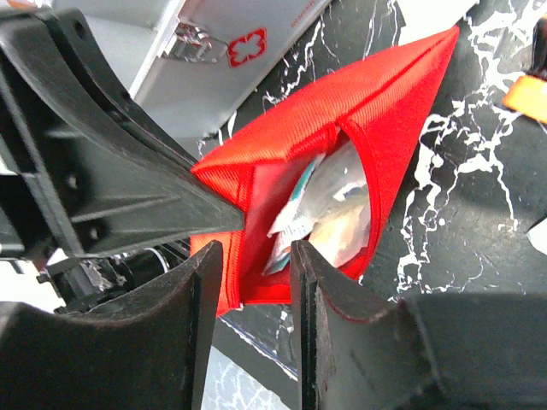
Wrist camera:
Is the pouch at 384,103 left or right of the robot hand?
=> The answer is right.
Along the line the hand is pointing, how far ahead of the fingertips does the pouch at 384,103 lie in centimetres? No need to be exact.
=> 3 cm or so.
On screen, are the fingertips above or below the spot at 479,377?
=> In the photo, the fingertips are above the spot at 479,377.
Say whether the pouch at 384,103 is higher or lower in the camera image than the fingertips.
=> The pouch at 384,103 is higher in the camera image.
